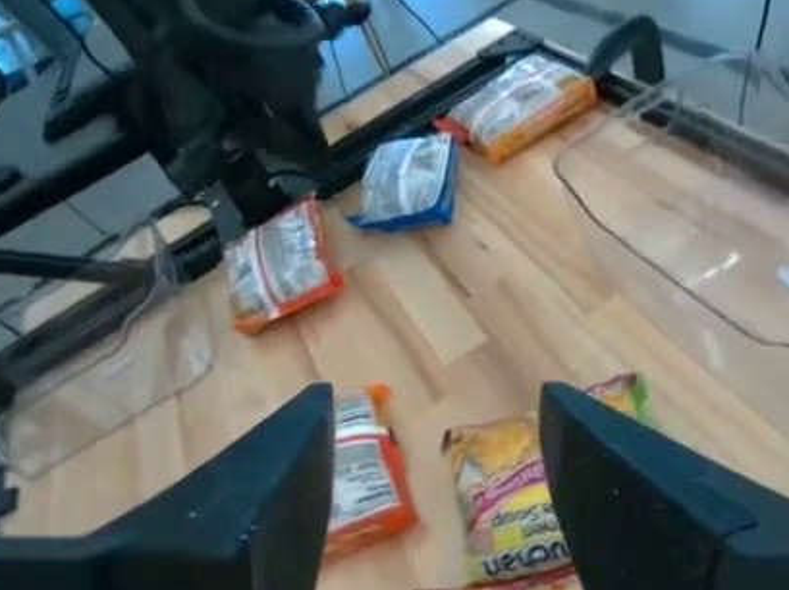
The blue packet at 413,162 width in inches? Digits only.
3.8

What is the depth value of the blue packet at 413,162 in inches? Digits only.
25.1

